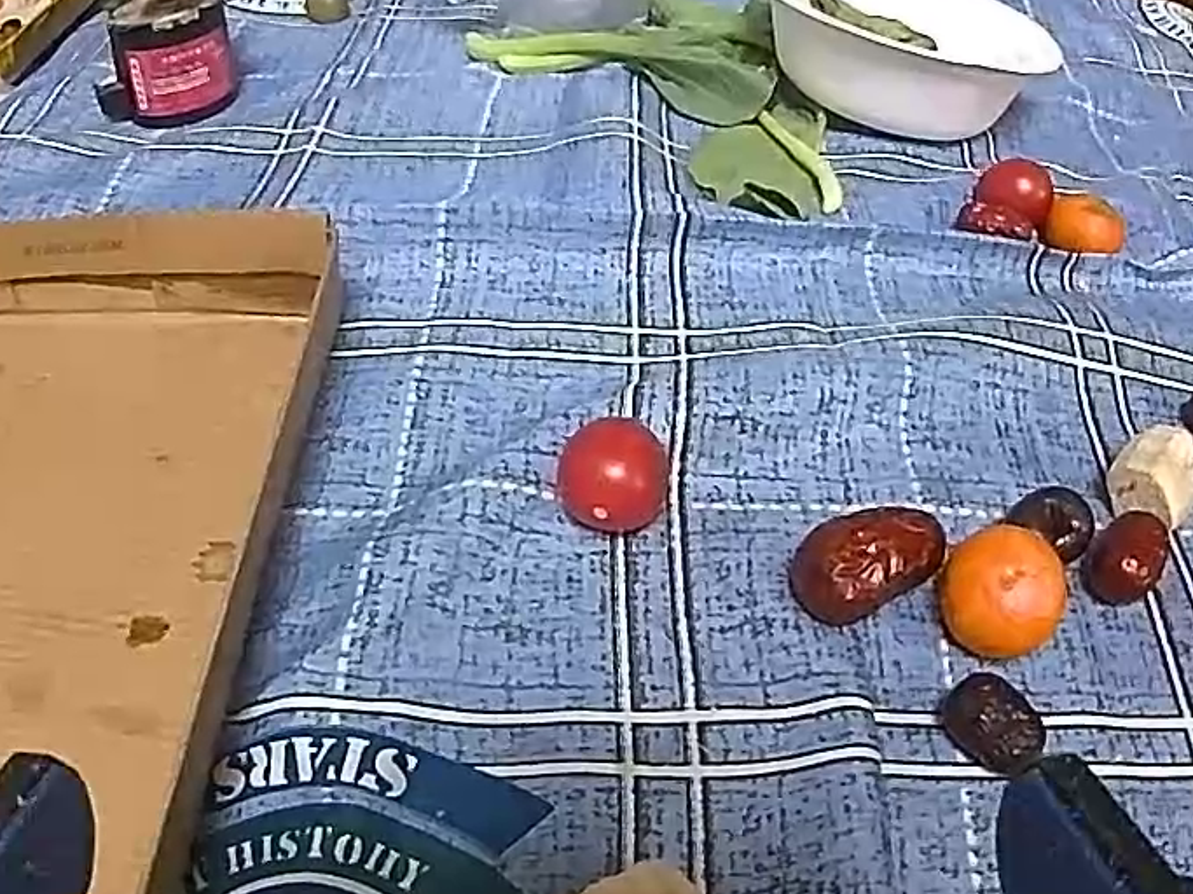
(1) To lose sight of the orange at (1005,592) as quickly as possible by panning, which way should the camera go, right or left?
A: right
B: left
Solution: B
(2) To push the orange at (1005,592) off the nearer of the photo's left and right edges, which side of it do I poke, left or right?
A: left
B: right
Solution: A
